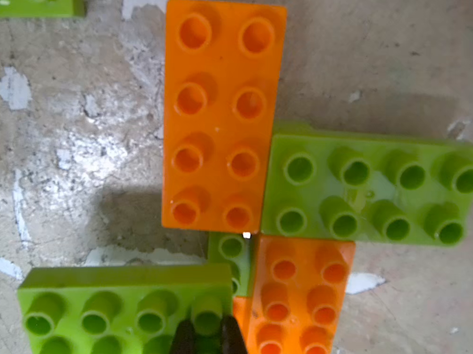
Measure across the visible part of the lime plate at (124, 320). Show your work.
Actual span ≈ 5.8 cm
Edges: (23, 325), (220, 319)
Span in the image = √((220 − 23)² + (325 − 319)²) = 197 px
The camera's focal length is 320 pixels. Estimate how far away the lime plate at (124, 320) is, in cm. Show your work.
Distance from the camera = focal length × actual span / span in the image = 320 × 5.8 / 197 = 9.4 cm
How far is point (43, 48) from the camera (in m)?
0.106
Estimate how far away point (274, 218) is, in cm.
9.9
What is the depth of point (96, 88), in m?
0.109
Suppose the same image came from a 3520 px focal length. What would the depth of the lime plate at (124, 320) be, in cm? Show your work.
Distance from the camera = focal length × actual span / span in the image = 3520 × 5.8 / 197 = 103.6 cm
